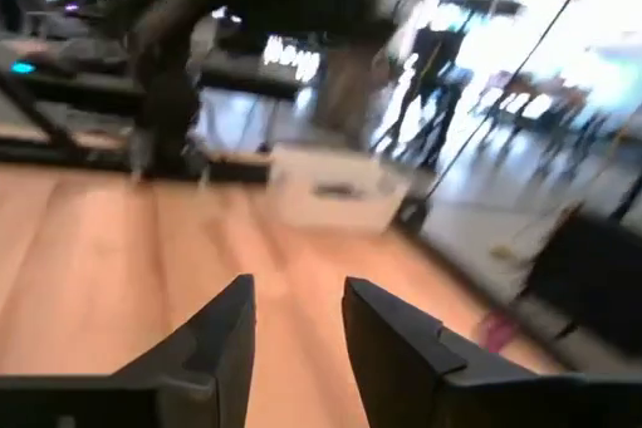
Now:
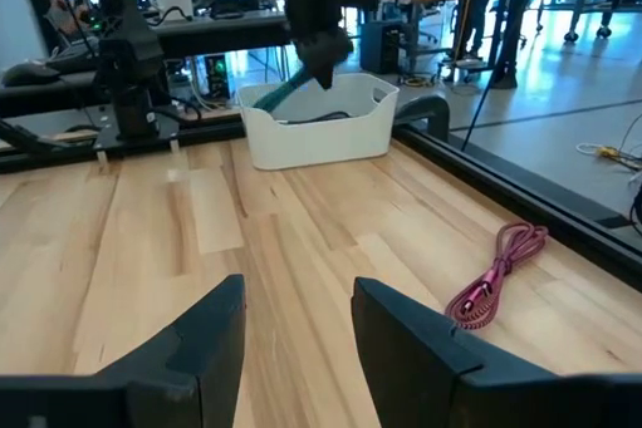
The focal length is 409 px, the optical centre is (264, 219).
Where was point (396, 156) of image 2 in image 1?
[390, 237]
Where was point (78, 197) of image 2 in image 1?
[124, 211]
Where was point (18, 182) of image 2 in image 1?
[55, 178]
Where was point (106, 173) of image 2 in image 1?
[141, 192]
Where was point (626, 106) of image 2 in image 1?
[515, 214]
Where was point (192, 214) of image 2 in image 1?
[237, 253]
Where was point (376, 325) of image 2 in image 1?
on the gripper
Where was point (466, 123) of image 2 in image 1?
hidden
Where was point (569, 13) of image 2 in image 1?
[487, 122]
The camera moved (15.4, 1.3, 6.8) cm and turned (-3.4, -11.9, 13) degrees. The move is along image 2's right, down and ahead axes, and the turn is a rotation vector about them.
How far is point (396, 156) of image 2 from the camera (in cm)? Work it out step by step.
Match in image 1: (390, 237)
Lens distortion: small
With the camera's turn undone = (390, 237) rotated by (3.4, 11.9, -13) degrees = (488, 172)
Shift in x = 488 - 396 = 92 px
Pixels from centre = 488 - 264 = 224 px
Depth = (focal length * move right - pixels from centre * move ahead) / shift = (409 * 15.4 - 224 * 6.8) / 92 = (6298.6 - 1523.2) / 92 = 4775.4 / 92 = 51.9 cm
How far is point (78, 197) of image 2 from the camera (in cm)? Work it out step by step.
Match in image 1: (124, 211)
Lens distortion: small
With the camera's turn undone = (124, 211) rotated by (3.4, 11.9, -13) degrees = (212, 209)
Shift in x = 212 - 78 = 134 px
Pixels from centre = 212 - 264 = -52 px
Depth = (focal length * move right - pixels from centre * move ahead) / shift = (409 * 15.4 - (-52) * 6.8) / 134 = (6298.6 - (-353.6)) / 134 = 6652.2 / 134 = 49.6 cm
